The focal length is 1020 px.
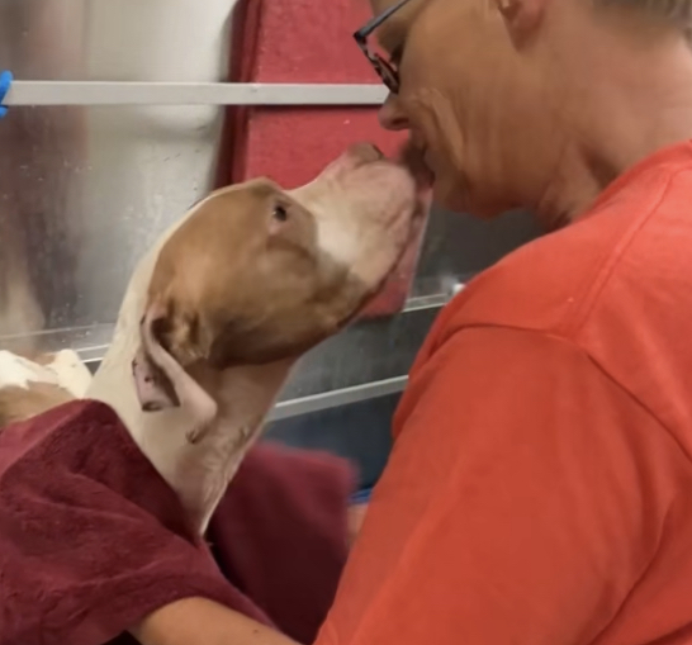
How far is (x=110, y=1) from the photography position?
4.07 feet

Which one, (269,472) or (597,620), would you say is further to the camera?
(269,472)

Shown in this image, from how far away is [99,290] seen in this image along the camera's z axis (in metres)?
1.43

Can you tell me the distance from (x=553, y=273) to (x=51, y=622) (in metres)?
0.46

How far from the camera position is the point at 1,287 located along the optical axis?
4.34 ft

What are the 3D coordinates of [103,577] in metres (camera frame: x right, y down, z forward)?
(-0.18, 0.19, 0.76)

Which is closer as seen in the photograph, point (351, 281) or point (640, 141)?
point (640, 141)

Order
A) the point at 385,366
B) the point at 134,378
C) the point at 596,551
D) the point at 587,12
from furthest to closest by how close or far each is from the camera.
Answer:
the point at 385,366, the point at 134,378, the point at 587,12, the point at 596,551

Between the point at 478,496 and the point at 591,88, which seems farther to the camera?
the point at 591,88

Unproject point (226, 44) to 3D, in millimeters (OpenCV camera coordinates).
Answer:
(-160, -370, 1358)

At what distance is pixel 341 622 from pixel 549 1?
1.38ft

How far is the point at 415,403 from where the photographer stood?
2.12ft

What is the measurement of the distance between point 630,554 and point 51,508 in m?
0.44

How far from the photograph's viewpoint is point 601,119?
0.70 m

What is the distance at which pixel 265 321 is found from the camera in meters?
0.98

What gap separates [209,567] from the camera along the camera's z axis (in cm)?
81

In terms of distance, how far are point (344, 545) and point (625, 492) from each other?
0.55 metres

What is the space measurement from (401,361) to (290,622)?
78 cm

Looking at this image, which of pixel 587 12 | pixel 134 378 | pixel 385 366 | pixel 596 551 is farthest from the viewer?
pixel 385 366

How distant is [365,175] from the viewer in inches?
40.6

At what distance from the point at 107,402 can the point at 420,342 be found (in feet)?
2.79

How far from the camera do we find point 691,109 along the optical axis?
698mm

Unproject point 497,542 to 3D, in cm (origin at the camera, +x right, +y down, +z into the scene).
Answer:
(8, 12, 55)
